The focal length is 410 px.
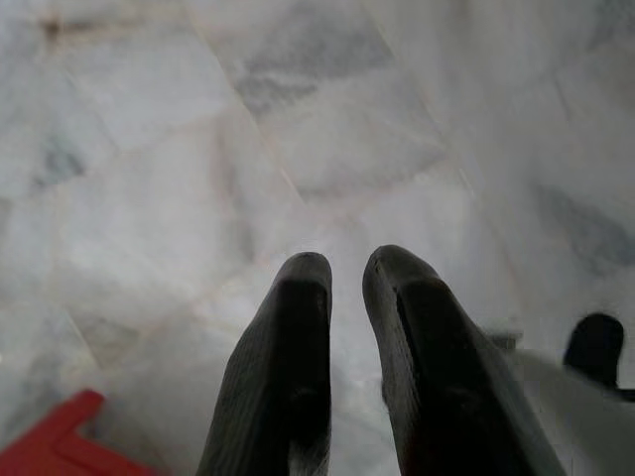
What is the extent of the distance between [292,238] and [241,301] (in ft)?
0.454

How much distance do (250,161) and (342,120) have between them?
6.59 inches

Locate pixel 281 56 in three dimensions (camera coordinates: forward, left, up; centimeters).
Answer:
(67.0, 6.5, 30.2)

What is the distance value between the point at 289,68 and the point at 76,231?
47.0cm

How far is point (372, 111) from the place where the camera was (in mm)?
655

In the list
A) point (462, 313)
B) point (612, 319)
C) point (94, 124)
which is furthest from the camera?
point (94, 124)

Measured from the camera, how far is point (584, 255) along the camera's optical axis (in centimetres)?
62.8

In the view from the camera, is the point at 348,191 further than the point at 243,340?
Yes

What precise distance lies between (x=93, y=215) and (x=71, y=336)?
222 millimetres

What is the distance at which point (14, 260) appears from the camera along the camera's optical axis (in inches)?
28.79

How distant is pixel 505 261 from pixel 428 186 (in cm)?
17.0

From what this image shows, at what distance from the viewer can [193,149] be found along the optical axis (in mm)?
689

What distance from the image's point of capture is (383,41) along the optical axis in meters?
0.652

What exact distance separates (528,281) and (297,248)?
0.374 meters

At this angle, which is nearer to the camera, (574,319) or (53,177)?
(574,319)

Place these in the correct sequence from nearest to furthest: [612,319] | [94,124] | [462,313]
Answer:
[462,313], [612,319], [94,124]

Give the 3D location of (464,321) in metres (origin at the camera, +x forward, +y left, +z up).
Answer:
(0.066, -0.024, -0.014)

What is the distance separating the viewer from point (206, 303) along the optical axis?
0.690 m

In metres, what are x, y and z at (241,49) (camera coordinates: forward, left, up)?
(0.677, 0.132, 0.317)

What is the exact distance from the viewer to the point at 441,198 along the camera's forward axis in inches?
25.45

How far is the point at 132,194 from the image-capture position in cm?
70.3

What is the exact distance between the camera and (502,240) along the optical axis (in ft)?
2.097

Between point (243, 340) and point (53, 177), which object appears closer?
point (243, 340)
